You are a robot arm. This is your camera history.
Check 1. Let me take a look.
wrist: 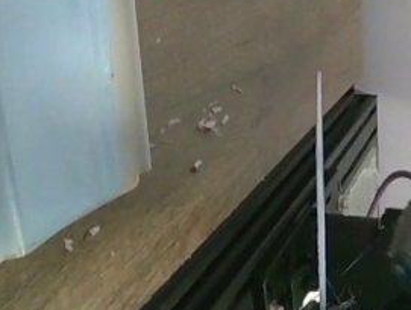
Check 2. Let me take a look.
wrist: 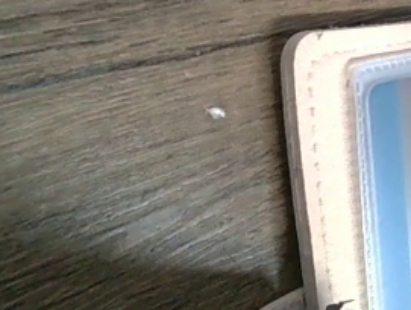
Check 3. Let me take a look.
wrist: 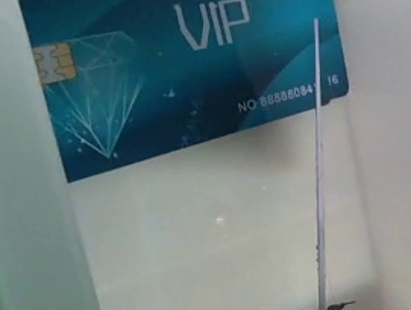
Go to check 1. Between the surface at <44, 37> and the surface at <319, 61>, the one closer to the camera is the surface at <44, 37>.
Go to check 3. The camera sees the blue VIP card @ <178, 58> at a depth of 0.156 m.
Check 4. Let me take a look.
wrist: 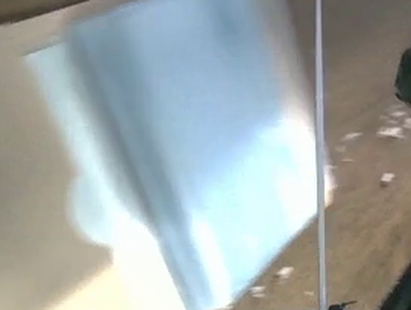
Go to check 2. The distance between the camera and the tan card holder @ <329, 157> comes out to 0.093 m.
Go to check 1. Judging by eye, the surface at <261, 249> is 0.430 m from the camera.
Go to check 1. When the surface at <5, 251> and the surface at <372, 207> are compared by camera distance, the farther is the surface at <372, 207>.
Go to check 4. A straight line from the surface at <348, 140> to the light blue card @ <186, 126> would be 0.106 m long.
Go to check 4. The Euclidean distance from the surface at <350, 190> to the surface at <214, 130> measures 0.097 m.
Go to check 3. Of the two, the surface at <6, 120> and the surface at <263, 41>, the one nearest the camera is the surface at <6, 120>.
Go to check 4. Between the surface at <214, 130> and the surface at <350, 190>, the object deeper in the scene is the surface at <350, 190>.
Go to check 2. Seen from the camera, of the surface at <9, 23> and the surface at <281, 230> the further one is the surface at <281, 230>.
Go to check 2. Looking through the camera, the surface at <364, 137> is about 0.096 m away.
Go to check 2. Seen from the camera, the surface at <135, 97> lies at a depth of 0.080 m.
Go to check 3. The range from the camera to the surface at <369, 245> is 0.190 m.
